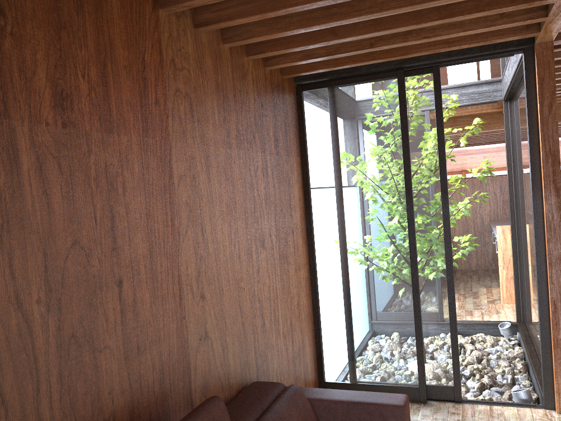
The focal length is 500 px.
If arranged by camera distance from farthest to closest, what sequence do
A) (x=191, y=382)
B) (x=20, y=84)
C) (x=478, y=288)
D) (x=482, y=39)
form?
(x=478, y=288) > (x=482, y=39) > (x=191, y=382) > (x=20, y=84)

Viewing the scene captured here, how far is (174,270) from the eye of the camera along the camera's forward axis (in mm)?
2007

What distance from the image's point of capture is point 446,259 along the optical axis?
332 cm

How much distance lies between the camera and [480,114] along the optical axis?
622 centimetres

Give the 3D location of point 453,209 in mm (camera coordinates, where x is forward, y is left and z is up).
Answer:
(4185, -1465, 9)

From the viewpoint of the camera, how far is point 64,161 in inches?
59.2

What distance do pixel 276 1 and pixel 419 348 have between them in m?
2.41

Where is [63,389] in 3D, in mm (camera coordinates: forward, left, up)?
(1440, 628, -518)

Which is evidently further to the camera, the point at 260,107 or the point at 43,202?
the point at 260,107

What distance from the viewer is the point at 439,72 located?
10.7 ft

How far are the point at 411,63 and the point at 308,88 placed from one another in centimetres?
73

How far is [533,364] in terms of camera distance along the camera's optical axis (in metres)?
3.87

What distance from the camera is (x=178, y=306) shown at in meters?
2.01

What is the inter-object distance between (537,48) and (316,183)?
1629mm

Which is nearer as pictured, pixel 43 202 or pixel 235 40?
pixel 43 202

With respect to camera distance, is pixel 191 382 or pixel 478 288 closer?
pixel 191 382

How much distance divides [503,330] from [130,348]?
4.26 metres

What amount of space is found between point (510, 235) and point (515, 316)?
0.99m

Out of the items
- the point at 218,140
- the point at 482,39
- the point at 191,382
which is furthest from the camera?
the point at 482,39

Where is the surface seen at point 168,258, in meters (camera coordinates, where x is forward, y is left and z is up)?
(1.97, 0.45, -0.19)

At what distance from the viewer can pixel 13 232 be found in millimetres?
1319

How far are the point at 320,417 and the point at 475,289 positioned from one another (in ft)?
16.3

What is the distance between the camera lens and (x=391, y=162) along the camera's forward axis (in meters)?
3.39
